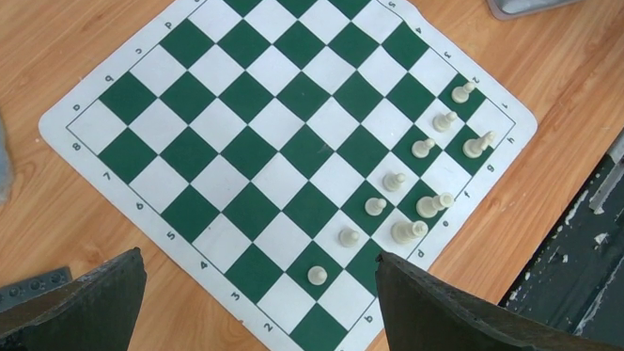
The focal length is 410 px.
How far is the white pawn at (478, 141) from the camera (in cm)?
35.1
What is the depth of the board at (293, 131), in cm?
37.3
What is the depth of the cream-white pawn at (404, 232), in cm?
36.4
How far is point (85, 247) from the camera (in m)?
0.334
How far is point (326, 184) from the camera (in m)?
0.362
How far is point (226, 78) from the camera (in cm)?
36.9
